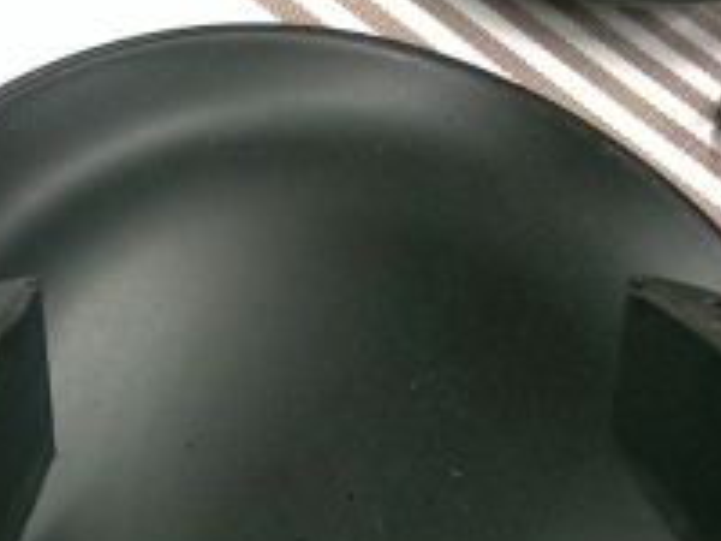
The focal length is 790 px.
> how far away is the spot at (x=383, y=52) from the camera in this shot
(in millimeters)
192
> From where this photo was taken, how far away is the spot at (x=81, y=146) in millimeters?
159
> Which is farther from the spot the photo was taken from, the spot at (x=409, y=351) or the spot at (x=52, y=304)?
spot at (x=409, y=351)
